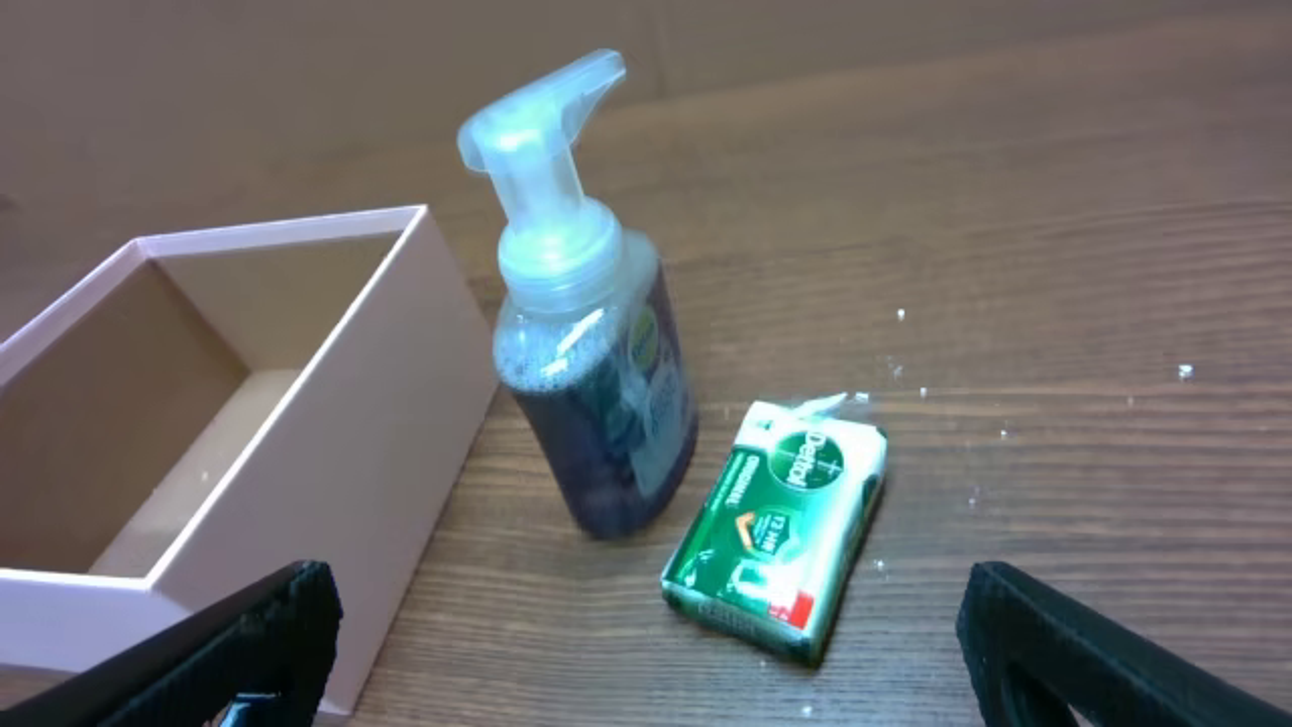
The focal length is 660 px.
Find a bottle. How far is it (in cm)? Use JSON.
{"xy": [586, 332], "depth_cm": 21.3}
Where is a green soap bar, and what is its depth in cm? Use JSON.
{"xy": [756, 572], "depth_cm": 21.9}
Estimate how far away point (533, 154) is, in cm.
18.8
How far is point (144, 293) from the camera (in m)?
0.350
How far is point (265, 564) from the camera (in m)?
0.203
